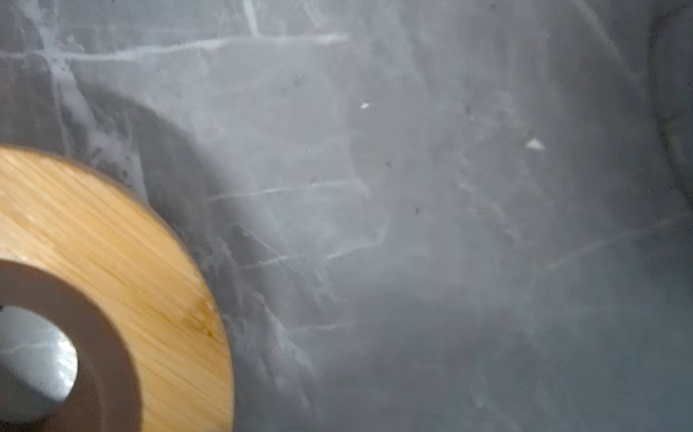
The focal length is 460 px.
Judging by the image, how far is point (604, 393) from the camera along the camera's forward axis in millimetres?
118

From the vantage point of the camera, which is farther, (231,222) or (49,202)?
(231,222)

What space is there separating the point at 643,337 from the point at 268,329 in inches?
3.08

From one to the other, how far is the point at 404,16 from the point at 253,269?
64 mm

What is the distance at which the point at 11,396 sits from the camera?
4.03 inches

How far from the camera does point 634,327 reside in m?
0.12

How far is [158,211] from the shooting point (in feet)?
0.35

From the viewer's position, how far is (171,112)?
0.347 feet

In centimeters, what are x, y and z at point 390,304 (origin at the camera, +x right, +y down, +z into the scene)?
(0.8, 1.9, 11.3)

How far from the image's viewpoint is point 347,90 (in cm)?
11.0

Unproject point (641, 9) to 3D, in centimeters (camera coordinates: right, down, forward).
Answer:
(5.7, -4.0, 11.7)

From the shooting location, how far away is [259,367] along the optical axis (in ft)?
0.36

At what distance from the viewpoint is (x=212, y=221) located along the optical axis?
0.11 meters

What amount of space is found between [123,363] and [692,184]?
109 mm

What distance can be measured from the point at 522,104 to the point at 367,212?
3.9 centimetres

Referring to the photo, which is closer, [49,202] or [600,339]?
[49,202]

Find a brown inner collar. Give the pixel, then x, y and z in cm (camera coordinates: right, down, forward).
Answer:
[115,369], at (-4.5, 2.9, 8.2)
